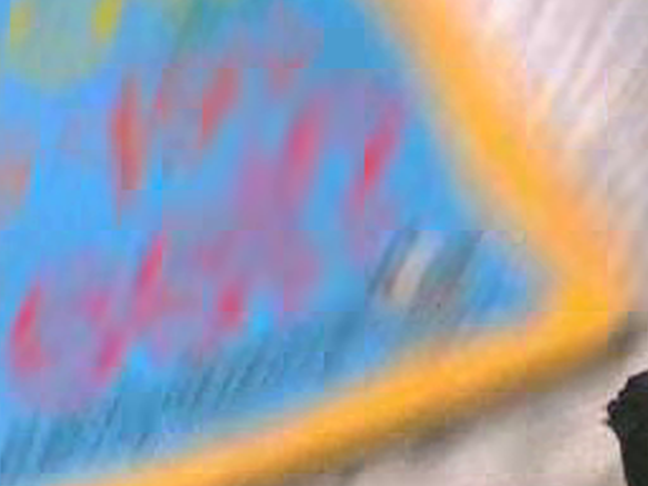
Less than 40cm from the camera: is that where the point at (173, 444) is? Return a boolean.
true
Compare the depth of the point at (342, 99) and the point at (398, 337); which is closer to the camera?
the point at (398, 337)
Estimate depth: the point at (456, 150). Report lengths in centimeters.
approx. 20.4cm
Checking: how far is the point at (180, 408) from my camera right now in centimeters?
approx. 18.4cm
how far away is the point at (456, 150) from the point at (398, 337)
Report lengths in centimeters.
approx. 4.2cm
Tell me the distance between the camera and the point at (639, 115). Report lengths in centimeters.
approx. 20.6cm
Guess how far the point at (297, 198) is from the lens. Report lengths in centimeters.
approx. 20.4cm
